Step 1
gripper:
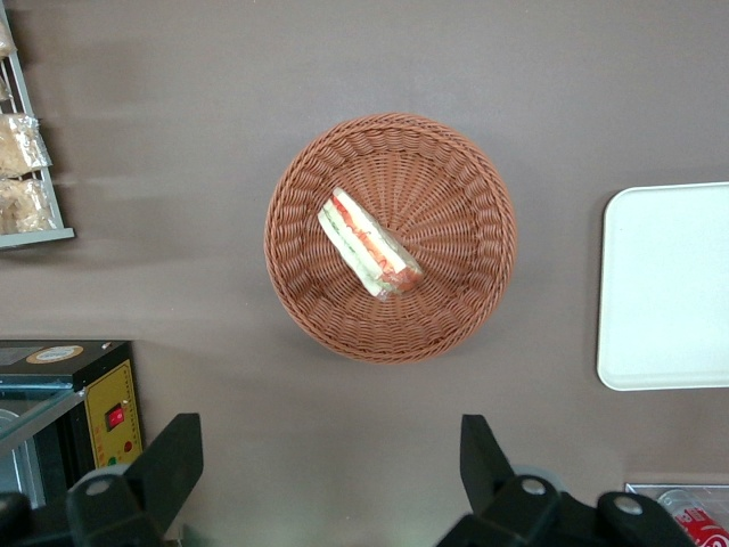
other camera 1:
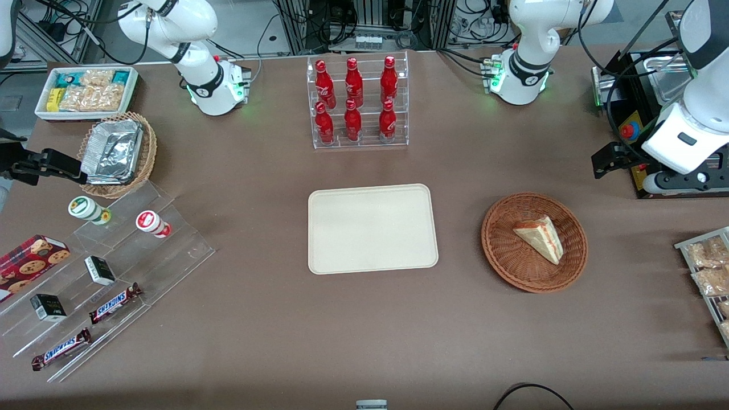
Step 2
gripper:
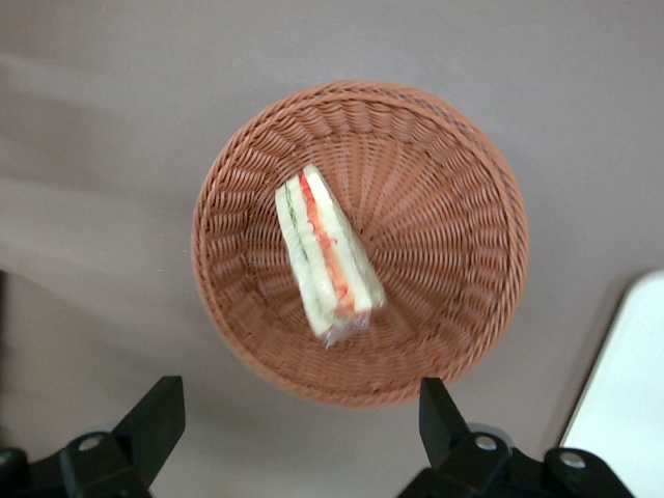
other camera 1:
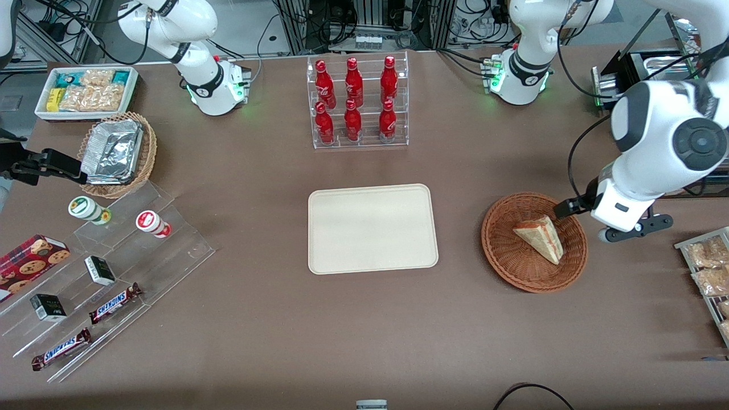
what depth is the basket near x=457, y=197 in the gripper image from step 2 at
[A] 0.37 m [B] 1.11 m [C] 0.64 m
[A]
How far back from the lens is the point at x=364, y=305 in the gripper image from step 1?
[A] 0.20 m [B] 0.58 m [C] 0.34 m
[B]
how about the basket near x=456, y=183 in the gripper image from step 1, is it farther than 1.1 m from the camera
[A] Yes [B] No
[B]
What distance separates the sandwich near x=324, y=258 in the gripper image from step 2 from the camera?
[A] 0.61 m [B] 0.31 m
[B]
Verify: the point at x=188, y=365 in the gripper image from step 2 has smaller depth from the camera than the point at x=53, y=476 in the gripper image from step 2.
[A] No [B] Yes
[A]
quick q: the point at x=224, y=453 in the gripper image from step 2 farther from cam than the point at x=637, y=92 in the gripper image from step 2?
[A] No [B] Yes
[B]
